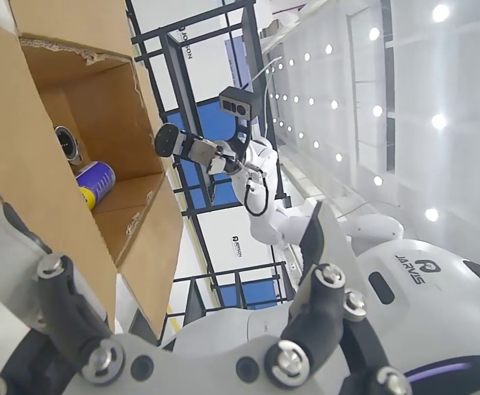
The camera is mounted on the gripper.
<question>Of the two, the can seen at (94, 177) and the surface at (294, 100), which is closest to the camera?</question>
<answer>can seen at (94, 177)</answer>
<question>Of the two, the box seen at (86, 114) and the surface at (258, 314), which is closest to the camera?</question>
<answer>box seen at (86, 114)</answer>
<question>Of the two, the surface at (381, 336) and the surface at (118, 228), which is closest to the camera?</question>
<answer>surface at (118, 228)</answer>
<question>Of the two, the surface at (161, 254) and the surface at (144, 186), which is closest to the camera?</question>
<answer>surface at (161, 254)</answer>
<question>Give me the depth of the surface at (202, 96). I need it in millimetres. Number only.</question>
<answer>3006</answer>
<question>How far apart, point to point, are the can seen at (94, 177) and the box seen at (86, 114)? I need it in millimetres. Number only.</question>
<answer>149</answer>
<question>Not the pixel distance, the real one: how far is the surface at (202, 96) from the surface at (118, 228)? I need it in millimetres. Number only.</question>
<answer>2982</answer>
